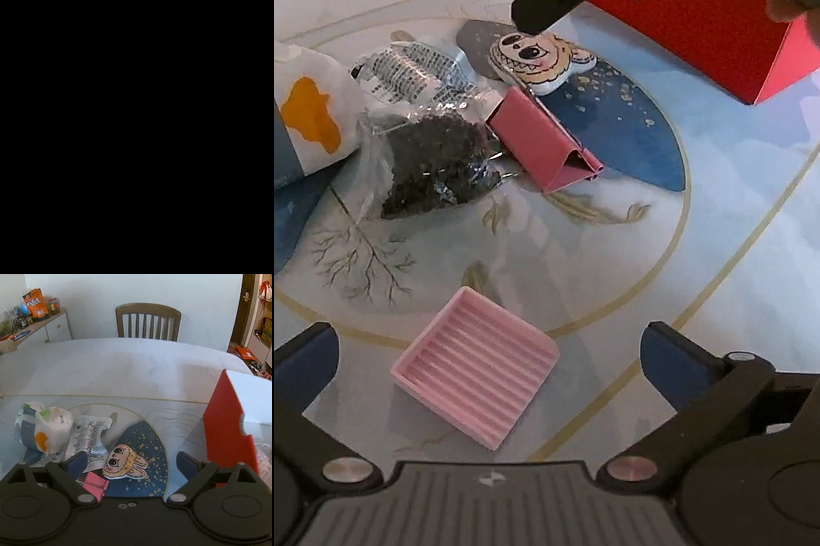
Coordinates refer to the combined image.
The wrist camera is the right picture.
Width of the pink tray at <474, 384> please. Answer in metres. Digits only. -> 0.044
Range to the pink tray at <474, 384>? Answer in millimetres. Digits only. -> 155
